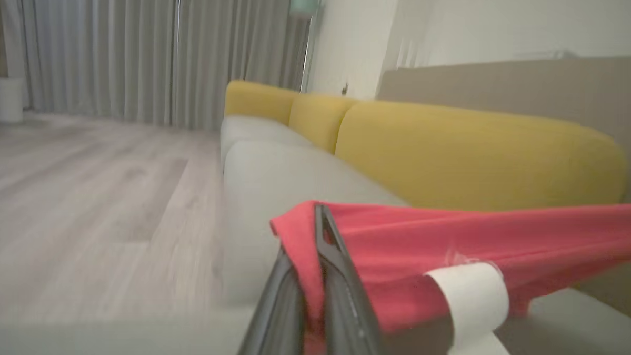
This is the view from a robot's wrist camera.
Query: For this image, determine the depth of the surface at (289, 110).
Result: 2609 mm
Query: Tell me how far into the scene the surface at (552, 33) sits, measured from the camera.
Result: 1056 mm
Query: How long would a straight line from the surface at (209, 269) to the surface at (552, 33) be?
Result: 1644 mm
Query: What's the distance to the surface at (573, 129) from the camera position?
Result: 577 mm
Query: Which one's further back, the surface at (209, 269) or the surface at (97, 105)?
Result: The surface at (97, 105)
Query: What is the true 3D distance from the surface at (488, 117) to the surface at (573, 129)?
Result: 214 mm
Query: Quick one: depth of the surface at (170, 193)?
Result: 1373 mm
